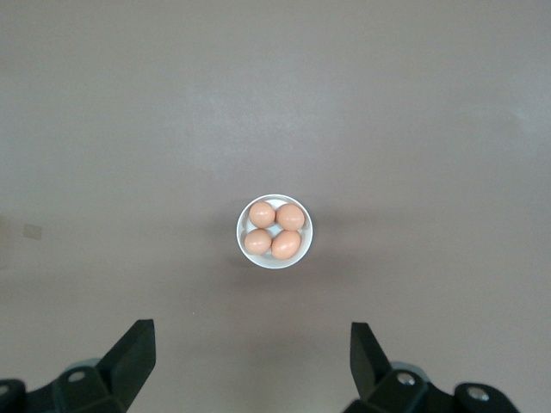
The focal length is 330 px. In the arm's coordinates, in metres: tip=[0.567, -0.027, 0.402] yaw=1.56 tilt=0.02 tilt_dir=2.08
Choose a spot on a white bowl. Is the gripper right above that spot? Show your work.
White bowl: at (264, 260)
Where the gripper would land: (263, 222)
Offset right in the picture ≈ 0.001 m
Offset up in the picture ≈ -0.063 m
Picture right, in the arm's axes = (cos(yaw), sin(yaw)) = (cos(1.56), sin(1.56)) = (0.011, 1.000)
Picture up, in the arm's axes = (-sin(yaw), cos(yaw)) = (-1.000, 0.011)
Move = offset right · picture right + offset up · picture up = 0.001 · (0.011, 1.000) + (-0.063) · (-1.000, 0.011) = (0.063, 0.000) m
New position = tip + move = (0.567, -0.027) + (0.063, 0.000) = (0.630, -0.027) m
Length of the move = √(0.063² + 0.000²) = 0.063 m
Lined up (within 0.02 m)? 0.063 ≥ 0.02, so no
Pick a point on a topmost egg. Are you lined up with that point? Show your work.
Topmost egg: at (261, 212)
Where the gripper would land: (263, 222)
Offset right in the picture ≈ -0.003 m
Offset up in the picture ≈ 0.015 m
Picture right, in the arm's axes = (cos(yaw), sin(yaw)) = (cos(1.56), sin(1.56)) = (0.011, 1.000)
Picture up, in the arm's axes = (-sin(yaw), cos(yaw)) = (-1.000, 0.011)
Move = offset right · picture right + offset up · picture up = -0.003 · (0.011, 1.000) + 0.015 · (-1.000, 0.011) = (-0.015, -0.003) m
New position = tip + move = (0.567, -0.027) + (-0.015, -0.003) = (0.552, -0.030) m
Length of the move = √((-0.015)² + (-0.003)²) = 0.015 m
Lined up (within 0.02 m)? 0.015 < 0.02, so yes
